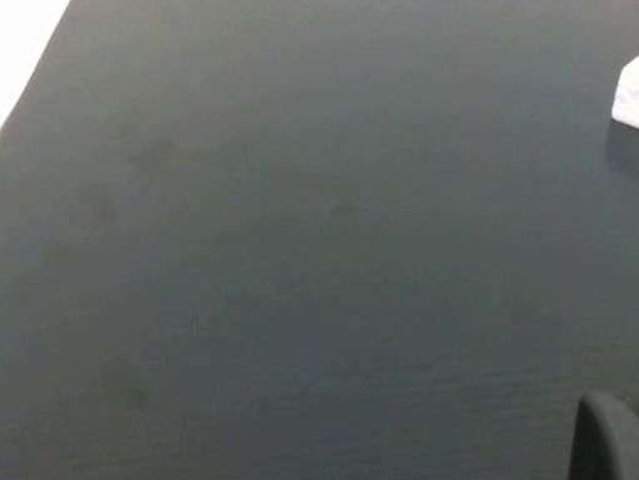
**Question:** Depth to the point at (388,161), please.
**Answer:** 356 mm

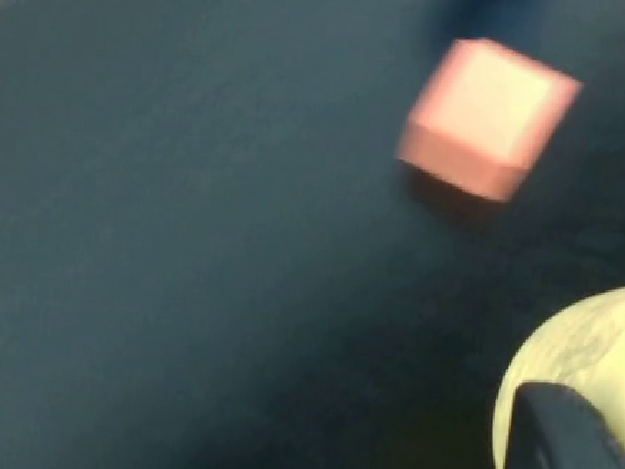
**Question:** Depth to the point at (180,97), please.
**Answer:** 366 mm

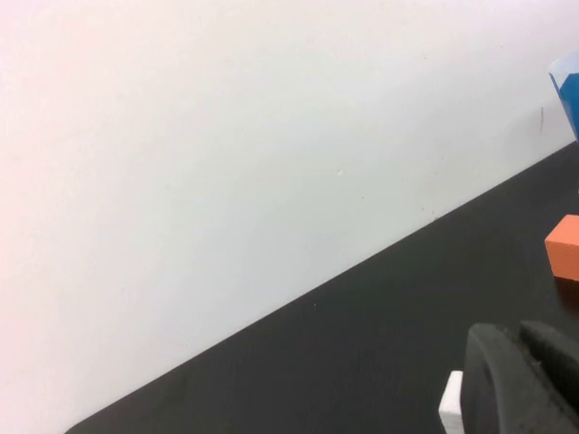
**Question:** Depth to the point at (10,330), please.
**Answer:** 532 mm

